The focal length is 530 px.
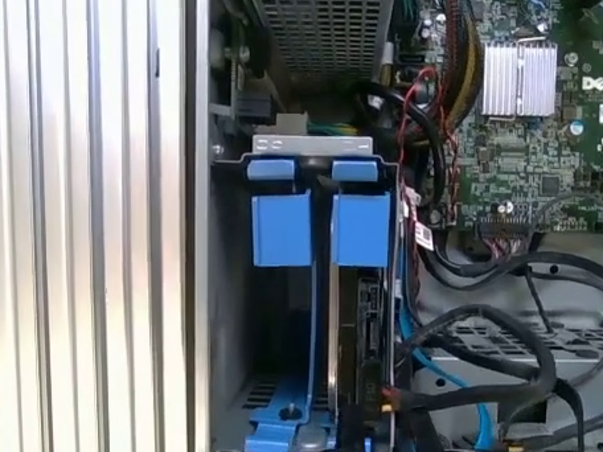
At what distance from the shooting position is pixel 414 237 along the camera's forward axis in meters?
0.264

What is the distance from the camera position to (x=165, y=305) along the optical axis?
0.359 meters

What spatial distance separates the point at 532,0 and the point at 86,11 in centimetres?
28.3

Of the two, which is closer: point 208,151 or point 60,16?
point 208,151

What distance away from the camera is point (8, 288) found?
14.40 inches

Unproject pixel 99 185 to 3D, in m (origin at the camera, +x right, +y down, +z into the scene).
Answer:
(-0.134, -0.026, 0.364)

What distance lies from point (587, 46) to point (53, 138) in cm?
34.9

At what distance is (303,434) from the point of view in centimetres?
21.0

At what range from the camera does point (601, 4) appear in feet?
1.027

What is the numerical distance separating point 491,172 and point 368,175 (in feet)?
0.539

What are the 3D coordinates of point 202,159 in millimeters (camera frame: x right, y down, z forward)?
(-34, -23, 188)

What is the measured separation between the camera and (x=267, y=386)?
0.897 ft

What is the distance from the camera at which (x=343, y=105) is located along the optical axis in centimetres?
32.6

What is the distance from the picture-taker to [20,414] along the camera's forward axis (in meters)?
0.362

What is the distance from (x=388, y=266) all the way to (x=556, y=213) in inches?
7.02

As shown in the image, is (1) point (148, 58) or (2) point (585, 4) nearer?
(2) point (585, 4)

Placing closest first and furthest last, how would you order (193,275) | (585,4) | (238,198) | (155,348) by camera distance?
(193,275) < (238,198) < (585,4) < (155,348)

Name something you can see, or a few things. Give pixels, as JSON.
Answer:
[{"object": "black disk wire", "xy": [488, 389]}]
